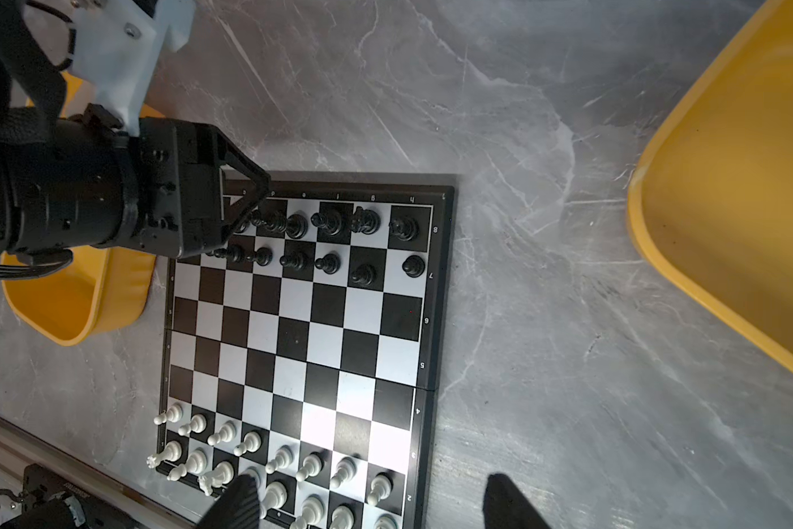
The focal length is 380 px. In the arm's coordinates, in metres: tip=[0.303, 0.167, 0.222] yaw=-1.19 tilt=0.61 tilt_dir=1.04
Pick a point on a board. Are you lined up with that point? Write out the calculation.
Board: pixel (301, 355)
Going straight down, the gripper lands at: (477, 347)
Gap right in the image ≈ -0.144 m
Gap up in the image ≈ -0.012 m
Image right, in the arm's axes = (cos(yaw), sin(yaw)) = (cos(-1.19), sin(-1.19)) = (0.372, -0.928)
Image up, in the arm's axes = (-sin(yaw), cos(yaw)) = (0.928, 0.372)
Move = gap right × image right + gap up × image up = -0.144 × (0.372, -0.928) + (-0.012) × (0.928, 0.372) = (-0.065, 0.129) m
New position = tip + move = (0.303, 0.167) + (-0.065, 0.129) = (0.238, 0.296) m
Distance to move = √((-0.065)² + 0.129²) = 0.144 m
Lined up (within 0.02 m)? 0.144 ≥ 0.02, so no
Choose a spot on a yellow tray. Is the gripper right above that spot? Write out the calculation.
Yellow tray: pixel (776, 193)
Going straight down, the gripper lands at: (477, 347)
Gap right in the image ≈ 0.169 m
Gap up in the image ≈ 0.094 m
Image right, in the arm's axes = (cos(yaw), sin(yaw)) = (cos(-1.19), sin(-1.19)) = (0.372, -0.928)
Image up, in the arm's axes = (-sin(yaw), cos(yaw)) = (0.928, 0.372)
Move = gap right × image right + gap up × image up = 0.169 × (0.372, -0.928) + 0.094 × (0.928, 0.372) = (0.150, -0.122) m
New position = tip + move = (0.303, 0.167) + (0.150, -0.122) = (0.453, 0.045) m
Distance to move = √(0.150² + (-0.122)²) = 0.193 m
Lined up (within 0.02 m)? 0.193 ≥ 0.02, so no
